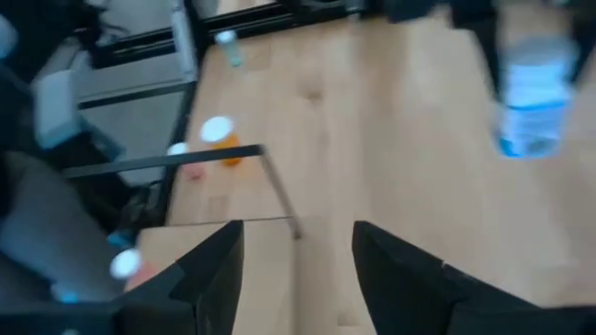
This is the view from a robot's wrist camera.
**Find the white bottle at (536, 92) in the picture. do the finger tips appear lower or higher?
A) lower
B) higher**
A) lower

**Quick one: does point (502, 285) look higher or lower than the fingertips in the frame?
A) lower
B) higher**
A) lower

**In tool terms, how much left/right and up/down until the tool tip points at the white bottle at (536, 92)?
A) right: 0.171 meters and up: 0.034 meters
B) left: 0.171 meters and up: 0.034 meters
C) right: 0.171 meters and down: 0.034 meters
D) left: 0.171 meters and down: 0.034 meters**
A) right: 0.171 meters and up: 0.034 meters

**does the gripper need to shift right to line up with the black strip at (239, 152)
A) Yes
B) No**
B) No

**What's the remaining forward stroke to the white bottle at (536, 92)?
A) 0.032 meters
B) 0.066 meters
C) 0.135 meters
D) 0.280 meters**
C) 0.135 meters

